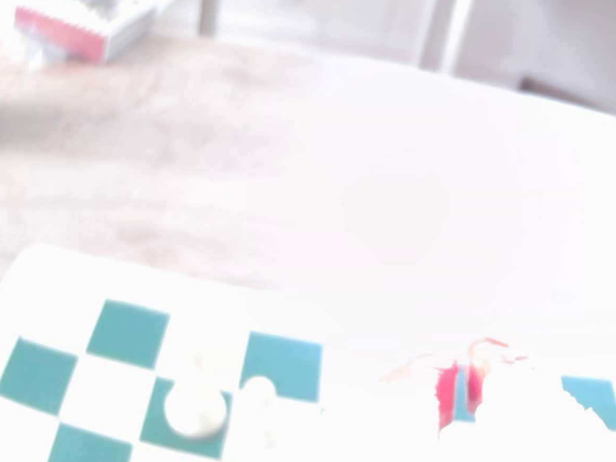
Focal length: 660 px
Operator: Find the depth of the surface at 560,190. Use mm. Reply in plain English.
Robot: The camera is separated from the surface at 560,190 by 438 mm.
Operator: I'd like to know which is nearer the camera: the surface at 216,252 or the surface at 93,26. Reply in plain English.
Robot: In the comparison between the surface at 216,252 and the surface at 93,26, the closer to the camera is the surface at 216,252.
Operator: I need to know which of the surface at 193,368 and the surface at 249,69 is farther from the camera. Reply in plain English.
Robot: Ranking the surface at 193,368 and the surface at 249,69 by depth, the farther comes out as the surface at 249,69.
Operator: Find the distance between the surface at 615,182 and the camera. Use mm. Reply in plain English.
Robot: The camera sees the surface at 615,182 at a depth of 461 mm.
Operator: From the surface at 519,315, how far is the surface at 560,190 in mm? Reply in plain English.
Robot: In the real scene, the surface at 519,315 and the surface at 560,190 are separated by 146 mm, point to point.
